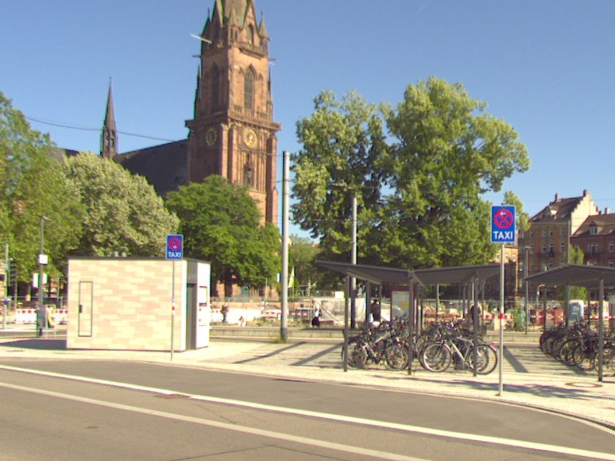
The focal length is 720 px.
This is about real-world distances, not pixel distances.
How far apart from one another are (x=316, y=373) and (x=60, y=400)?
637cm

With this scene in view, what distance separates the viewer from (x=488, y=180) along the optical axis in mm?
60643

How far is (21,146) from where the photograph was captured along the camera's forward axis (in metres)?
66.5

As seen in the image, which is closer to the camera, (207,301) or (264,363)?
(264,363)

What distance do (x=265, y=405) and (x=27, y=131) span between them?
62.9m

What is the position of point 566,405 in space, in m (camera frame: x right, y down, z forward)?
(4.11, 2.67, 10.98)

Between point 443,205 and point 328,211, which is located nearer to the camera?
point 443,205

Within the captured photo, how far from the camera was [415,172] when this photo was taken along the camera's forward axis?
5919 cm

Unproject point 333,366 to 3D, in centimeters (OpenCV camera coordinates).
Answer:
(68, 341, 1843)

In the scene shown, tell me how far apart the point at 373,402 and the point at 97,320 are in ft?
45.2

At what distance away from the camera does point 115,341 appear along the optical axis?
22589 millimetres

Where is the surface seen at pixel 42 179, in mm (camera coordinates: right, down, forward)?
(-23992, -4429, 68428)

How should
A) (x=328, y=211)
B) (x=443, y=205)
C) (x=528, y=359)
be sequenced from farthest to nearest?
(x=328, y=211) > (x=443, y=205) > (x=528, y=359)

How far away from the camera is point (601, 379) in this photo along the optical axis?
611 inches

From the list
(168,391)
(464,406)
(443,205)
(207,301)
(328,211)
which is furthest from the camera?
(328,211)

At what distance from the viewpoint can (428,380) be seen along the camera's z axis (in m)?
15.4

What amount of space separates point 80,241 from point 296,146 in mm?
31230

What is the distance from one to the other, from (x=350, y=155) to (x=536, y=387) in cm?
5323

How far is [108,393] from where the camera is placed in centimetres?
1289

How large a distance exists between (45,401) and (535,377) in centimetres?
1058

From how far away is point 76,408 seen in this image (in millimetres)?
10596

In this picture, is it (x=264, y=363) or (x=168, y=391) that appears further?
(x=264, y=363)

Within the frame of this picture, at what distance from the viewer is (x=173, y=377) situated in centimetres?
1527
